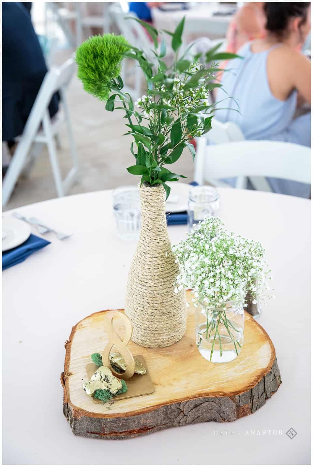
depth from camera for the clear glass jar at pixel (219, 330)
Reply in plain English. Answer: Judging by eye, the clear glass jar at pixel (219, 330) is 1176 mm from the camera.
Camera-wise, the spot at (147, 311) or the water glass with condensation at pixel (127, 212), which is closer? Reply in plain English. Answer: The spot at (147, 311) and the water glass with condensation at pixel (127, 212) differ in depth, and the closer of them is the spot at (147, 311).
Please determine how far apart the clear glass jar at pixel (219, 330) and the water glass with condensation at pixel (127, 212) are. Reply in plain English. Answer: The vector from the clear glass jar at pixel (219, 330) to the water glass with condensation at pixel (127, 212) has a length of 478 mm.
Under 600 mm from the camera, the rope twine wrapping? Answer: no
what depth is the spot at (285, 165) at
Reply in plain English. Answer: The camera is separated from the spot at (285, 165) by 1930 mm.
For the log: distance between the spot at (168, 354) and the rope twine wrapping at pixel (154, 278)? Reply in plain English. Answer: The spot at (168, 354) and the rope twine wrapping at pixel (154, 278) are 144 mm apart.
What depth does the camera see the spot at (248, 375) at? Reply in plain English. Answer: Measured from the camera, the spot at (248, 375) is 1137 mm away.
